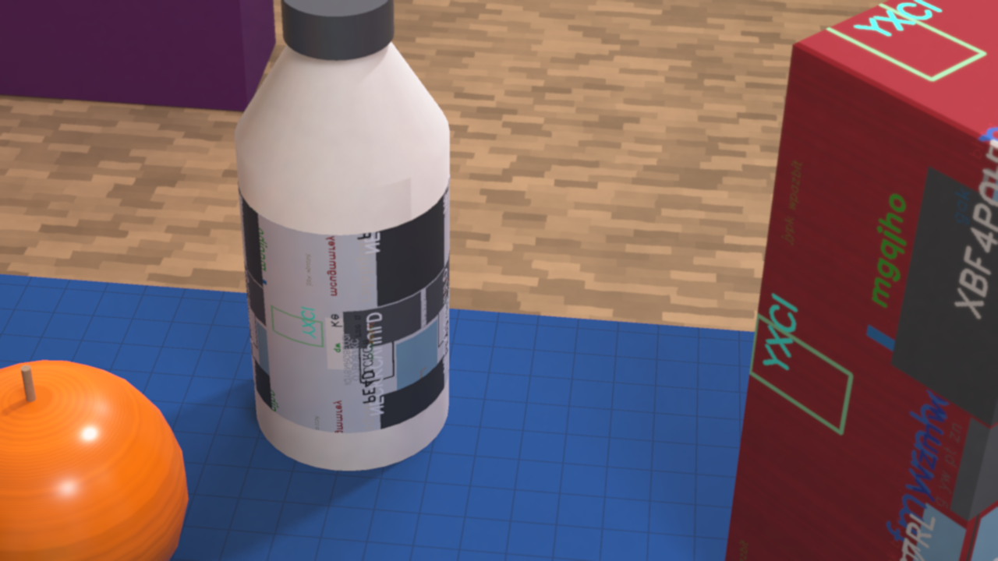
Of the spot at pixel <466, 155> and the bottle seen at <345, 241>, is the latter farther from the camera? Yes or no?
No
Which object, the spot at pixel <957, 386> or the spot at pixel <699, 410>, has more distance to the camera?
spot at pixel <699, 410>
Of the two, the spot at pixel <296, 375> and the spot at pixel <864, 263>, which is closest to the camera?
spot at pixel <864, 263>
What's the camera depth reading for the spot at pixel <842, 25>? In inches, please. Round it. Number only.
16
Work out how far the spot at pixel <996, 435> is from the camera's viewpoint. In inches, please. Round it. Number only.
16
